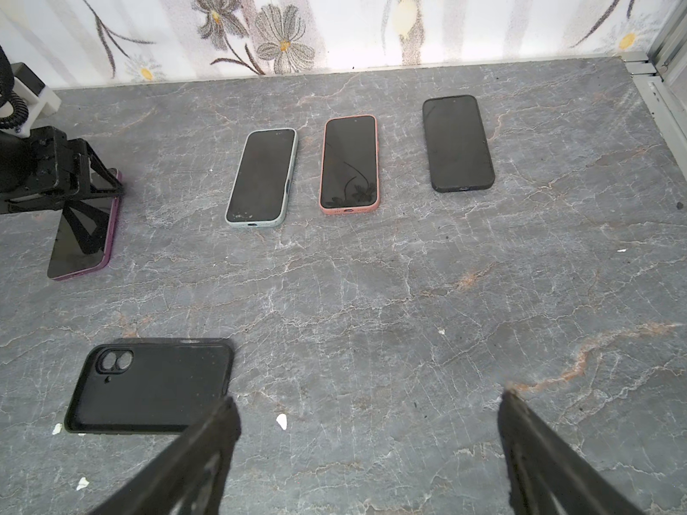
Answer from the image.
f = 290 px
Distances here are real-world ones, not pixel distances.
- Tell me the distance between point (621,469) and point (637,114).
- The straight-line distance between point (621,469) and point (637,114) is 39.0 cm.
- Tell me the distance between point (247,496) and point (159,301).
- The straight-line distance between point (247,496) and point (159,301) is 21.1 cm.
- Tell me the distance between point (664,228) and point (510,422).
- The straight-line distance between point (664,228) and point (510,422) is 35.2 cm.
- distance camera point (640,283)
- Looking through the camera, point (640,283) is about 26.0 cm away.
